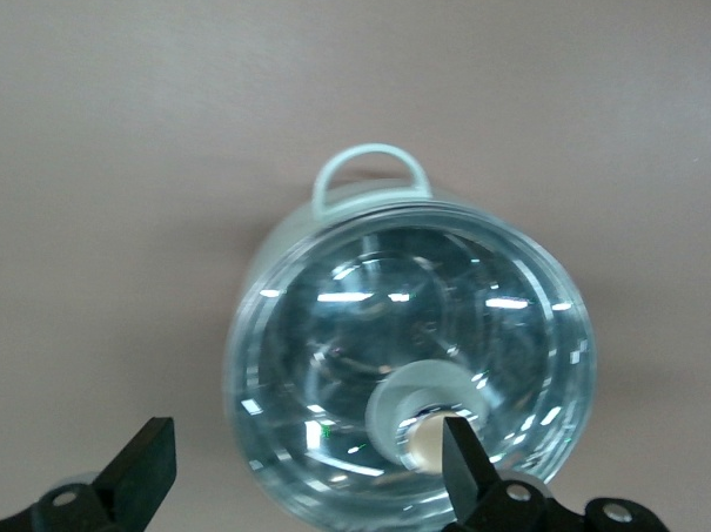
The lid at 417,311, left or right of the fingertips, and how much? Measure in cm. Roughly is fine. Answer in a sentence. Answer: The lateral move that lines the hand up with the lid at 417,311 is 8 centimeters right.
